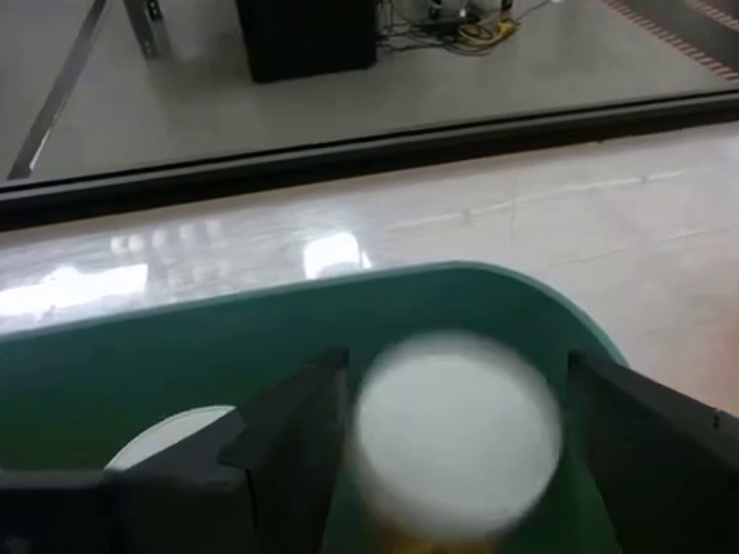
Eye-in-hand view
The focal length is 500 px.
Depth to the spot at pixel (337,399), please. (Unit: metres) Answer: Around 0.09 m
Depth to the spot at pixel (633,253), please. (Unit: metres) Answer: Around 0.26 m
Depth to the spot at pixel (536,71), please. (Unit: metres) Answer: Around 2.24 m
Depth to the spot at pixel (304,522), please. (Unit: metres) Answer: Around 0.08 m
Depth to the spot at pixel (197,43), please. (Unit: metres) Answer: Around 2.50 m
